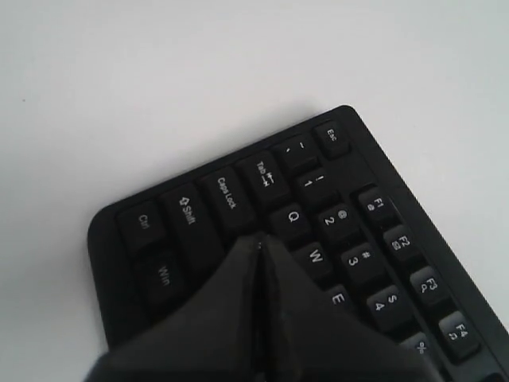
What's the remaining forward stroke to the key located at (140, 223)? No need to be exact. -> 5 centimeters
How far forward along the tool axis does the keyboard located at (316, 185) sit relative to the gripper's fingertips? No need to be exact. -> 6 centimeters
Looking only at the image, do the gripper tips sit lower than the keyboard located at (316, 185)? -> Yes
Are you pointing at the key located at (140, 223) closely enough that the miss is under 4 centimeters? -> No
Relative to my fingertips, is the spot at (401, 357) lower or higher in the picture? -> Lower
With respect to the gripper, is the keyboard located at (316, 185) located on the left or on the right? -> Right
